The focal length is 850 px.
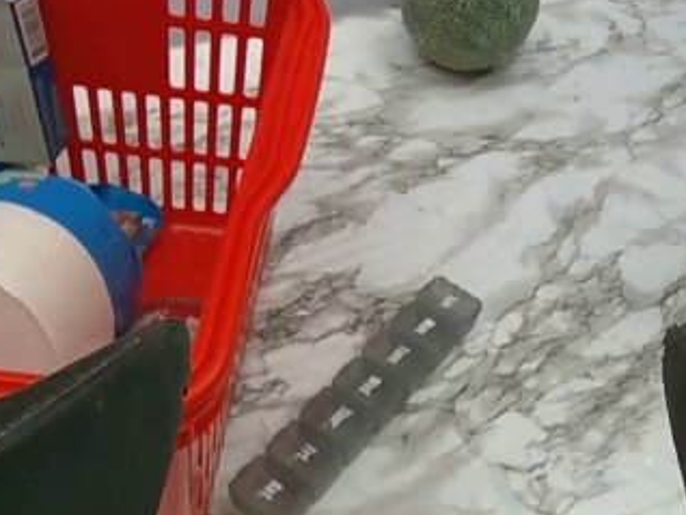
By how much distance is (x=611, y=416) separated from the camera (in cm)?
52.8

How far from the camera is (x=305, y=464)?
1.569ft

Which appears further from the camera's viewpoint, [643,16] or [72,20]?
[643,16]

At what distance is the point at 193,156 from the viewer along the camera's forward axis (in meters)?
0.567

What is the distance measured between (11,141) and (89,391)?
1.486 ft

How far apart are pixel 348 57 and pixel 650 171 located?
11.24 inches

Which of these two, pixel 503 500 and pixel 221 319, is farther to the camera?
pixel 503 500

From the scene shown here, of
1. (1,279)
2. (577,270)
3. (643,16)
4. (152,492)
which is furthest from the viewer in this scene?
(643,16)

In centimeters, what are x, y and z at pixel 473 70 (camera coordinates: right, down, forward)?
(11.4, -16.4, 72.8)

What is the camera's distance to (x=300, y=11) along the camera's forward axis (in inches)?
15.14

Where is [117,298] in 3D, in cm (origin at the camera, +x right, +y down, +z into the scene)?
(-11.1, 2.0, 44.2)

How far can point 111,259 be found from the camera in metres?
0.441

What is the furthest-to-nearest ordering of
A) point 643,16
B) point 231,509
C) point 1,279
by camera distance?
point 643,16, point 231,509, point 1,279

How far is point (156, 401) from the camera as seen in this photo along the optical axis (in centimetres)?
14.3

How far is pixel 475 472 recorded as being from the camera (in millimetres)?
501

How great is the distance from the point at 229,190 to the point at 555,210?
0.822 feet

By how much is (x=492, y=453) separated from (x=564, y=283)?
0.152 metres

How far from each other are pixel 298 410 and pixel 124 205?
0.595 ft

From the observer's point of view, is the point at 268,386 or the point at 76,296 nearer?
the point at 76,296

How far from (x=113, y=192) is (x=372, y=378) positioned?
0.702 feet

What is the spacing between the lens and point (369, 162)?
0.673m

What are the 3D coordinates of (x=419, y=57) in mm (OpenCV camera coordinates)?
(71, -184, 769)

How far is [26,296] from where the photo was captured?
1.229ft
